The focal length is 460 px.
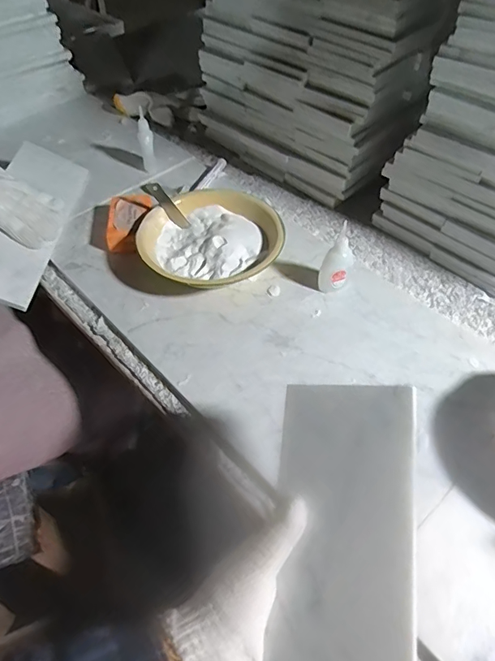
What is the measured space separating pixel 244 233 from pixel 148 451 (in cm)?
106.7

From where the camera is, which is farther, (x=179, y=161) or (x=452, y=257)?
(x=179, y=161)

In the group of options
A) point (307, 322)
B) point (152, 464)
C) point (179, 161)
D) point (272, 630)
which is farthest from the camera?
point (152, 464)

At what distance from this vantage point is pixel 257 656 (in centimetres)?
31.3

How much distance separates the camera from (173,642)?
0.996ft

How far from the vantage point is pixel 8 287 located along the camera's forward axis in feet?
1.871

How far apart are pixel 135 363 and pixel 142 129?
0.389 meters

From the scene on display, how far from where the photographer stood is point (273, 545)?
0.325 metres

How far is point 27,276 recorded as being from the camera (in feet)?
1.939

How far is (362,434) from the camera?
1.121 ft

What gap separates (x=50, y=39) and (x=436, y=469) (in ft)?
3.028

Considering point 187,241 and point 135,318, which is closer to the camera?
point 135,318

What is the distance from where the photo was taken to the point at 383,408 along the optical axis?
0.342 metres

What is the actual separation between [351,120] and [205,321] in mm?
325

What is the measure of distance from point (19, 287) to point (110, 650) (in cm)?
42.9

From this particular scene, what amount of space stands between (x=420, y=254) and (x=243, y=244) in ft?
0.840

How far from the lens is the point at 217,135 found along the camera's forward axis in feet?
2.666

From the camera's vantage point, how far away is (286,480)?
14.04 inches

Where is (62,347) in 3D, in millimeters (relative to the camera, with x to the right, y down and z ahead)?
(-273, 26, 680)

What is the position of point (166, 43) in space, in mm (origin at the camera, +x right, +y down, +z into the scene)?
(-191, -680, 1092)

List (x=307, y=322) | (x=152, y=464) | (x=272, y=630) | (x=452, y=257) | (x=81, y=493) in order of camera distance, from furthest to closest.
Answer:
(x=152, y=464) > (x=81, y=493) > (x=452, y=257) > (x=307, y=322) > (x=272, y=630)

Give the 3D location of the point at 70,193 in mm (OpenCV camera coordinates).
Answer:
(-274, -211, 712)

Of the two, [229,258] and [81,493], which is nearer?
[229,258]
